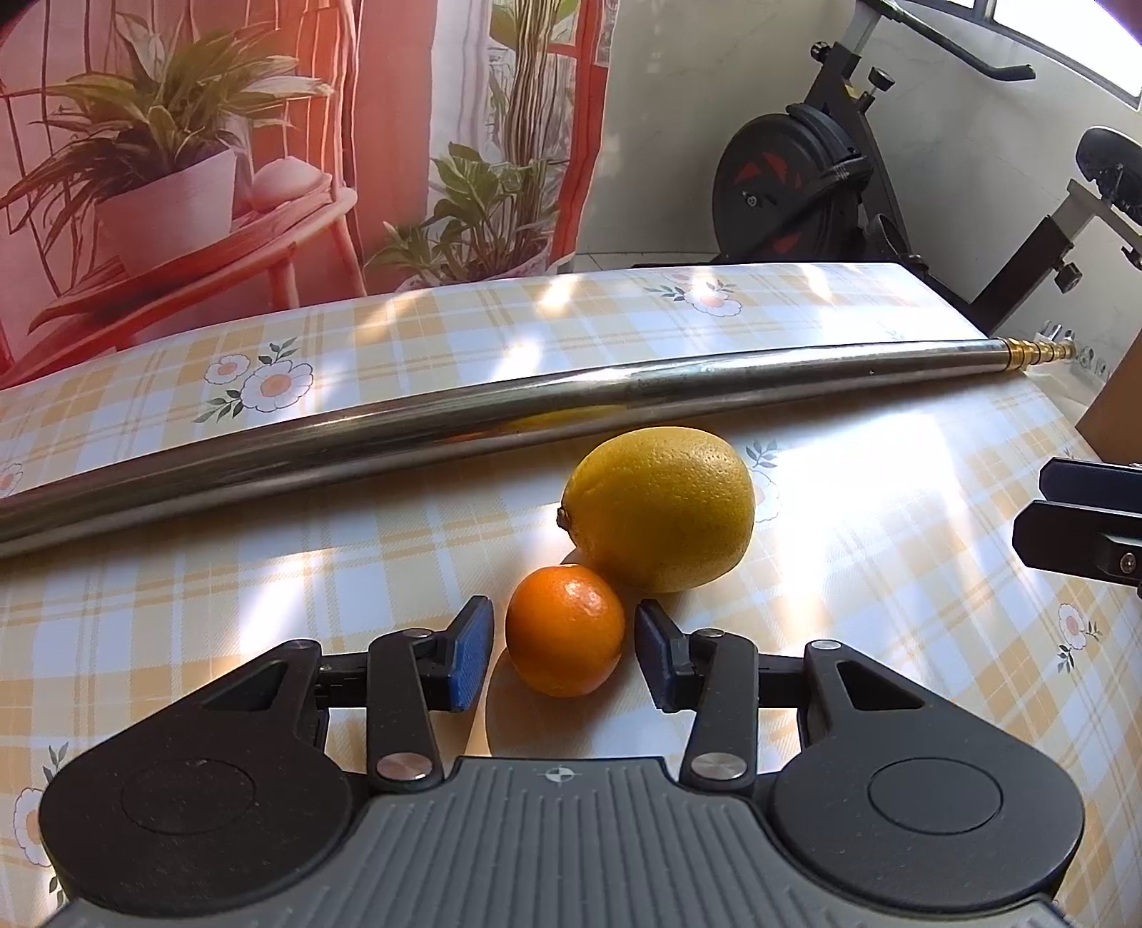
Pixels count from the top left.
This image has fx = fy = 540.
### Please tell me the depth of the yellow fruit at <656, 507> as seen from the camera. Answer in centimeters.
15.7 centimeters

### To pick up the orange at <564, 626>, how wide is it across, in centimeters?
3.4 centimeters

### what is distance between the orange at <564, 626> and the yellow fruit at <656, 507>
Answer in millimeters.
44 millimeters

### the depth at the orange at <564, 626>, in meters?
0.143 meters

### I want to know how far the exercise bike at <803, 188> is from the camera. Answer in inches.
36.9 inches

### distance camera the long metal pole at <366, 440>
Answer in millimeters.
189 millimeters

